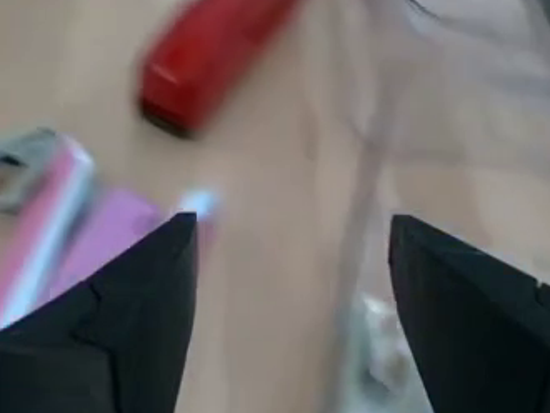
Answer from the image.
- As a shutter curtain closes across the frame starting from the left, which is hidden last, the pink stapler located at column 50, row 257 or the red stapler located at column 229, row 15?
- The red stapler.
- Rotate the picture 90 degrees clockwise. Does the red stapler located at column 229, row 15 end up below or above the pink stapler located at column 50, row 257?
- Below.
